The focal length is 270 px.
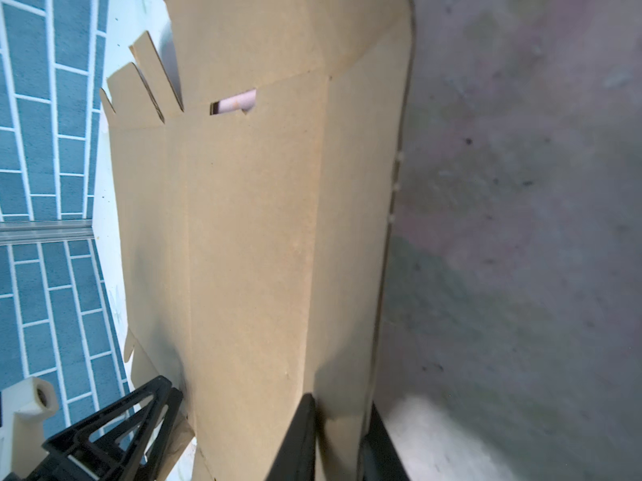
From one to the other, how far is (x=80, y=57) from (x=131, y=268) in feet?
0.948

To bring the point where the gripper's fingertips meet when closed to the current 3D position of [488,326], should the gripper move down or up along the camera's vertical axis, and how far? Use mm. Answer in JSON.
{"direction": "up", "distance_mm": 30}

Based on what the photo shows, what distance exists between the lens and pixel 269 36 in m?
0.114

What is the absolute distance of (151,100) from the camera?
8.87 inches

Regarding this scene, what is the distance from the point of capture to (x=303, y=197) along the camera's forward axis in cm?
10.9

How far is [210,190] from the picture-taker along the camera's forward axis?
6.70 inches

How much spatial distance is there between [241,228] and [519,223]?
121 mm

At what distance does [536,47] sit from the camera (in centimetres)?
6.7

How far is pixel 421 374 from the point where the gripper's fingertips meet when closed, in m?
0.035

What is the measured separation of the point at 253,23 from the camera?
12.0 cm

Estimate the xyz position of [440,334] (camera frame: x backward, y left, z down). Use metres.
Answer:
(-0.088, -0.040, 0.030)

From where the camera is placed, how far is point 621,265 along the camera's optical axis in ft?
0.191

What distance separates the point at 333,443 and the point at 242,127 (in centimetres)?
13.0

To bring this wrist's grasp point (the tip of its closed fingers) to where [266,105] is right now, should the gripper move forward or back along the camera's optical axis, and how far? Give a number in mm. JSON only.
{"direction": "forward", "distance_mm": 28}

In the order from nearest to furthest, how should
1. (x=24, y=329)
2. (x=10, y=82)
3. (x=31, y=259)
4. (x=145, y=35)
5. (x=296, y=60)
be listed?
(x=296, y=60)
(x=145, y=35)
(x=10, y=82)
(x=24, y=329)
(x=31, y=259)

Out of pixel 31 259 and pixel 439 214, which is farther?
pixel 31 259

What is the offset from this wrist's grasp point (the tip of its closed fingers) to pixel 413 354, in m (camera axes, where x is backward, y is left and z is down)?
(-0.004, -0.031, -0.016)

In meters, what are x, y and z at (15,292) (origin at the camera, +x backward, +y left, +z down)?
(-0.559, 0.602, 0.097)

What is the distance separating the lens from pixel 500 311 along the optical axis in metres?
0.076

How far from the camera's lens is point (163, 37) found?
0.733 ft

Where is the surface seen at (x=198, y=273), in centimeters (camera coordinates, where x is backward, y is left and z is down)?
(-19.8, 8.7, 2.3)

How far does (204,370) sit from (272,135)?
18.2cm

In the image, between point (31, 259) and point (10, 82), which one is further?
point (31, 259)

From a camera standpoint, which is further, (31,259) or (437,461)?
(31,259)

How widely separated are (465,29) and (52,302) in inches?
31.54

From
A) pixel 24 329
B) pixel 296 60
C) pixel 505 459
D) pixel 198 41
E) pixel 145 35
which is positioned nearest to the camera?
pixel 505 459

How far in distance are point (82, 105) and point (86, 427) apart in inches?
18.33
